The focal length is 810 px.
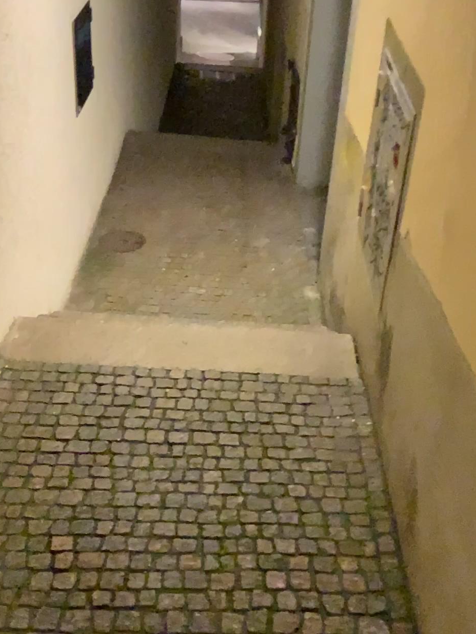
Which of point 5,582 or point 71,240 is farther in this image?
point 71,240

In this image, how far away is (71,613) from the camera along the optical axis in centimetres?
206

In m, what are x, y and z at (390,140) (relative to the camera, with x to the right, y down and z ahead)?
(0.53, -0.61, 2.80)

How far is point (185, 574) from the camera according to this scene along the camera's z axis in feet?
7.21

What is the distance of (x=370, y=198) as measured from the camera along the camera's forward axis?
10.5ft

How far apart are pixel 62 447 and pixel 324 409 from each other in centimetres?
92

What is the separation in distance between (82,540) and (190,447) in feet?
1.71

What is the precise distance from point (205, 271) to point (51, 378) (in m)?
2.05

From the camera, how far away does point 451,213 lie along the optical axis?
196 centimetres

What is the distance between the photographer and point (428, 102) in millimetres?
2245

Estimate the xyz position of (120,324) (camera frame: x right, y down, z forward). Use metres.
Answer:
(-0.48, 0.03, 3.38)

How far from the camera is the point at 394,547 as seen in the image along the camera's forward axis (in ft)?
7.49

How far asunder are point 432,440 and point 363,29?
2.23 meters

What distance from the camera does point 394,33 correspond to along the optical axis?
9.12 feet

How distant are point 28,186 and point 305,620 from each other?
2.20 m

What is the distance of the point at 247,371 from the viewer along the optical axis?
3119mm

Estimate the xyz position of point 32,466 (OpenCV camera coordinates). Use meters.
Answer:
(-0.64, 0.47, 2.54)

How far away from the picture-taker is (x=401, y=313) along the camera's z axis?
8.07 feet

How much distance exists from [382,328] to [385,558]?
82cm
